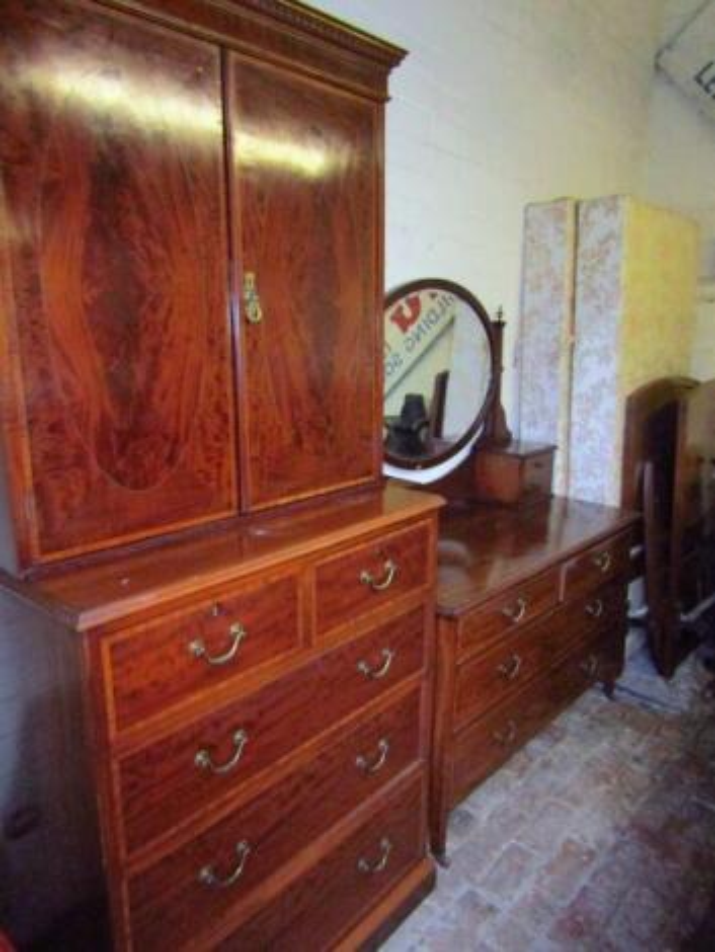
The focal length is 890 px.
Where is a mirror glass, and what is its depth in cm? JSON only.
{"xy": [434, 371], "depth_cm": 284.5}
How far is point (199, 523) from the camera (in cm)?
178.6
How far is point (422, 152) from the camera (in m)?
2.69
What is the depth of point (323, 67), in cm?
186.4
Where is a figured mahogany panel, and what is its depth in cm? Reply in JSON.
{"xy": [306, 282], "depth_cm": 190.4}
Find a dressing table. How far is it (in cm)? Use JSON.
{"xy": [499, 556], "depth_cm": 257.1}
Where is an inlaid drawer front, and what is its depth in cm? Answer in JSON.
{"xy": [264, 730], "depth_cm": 179.1}
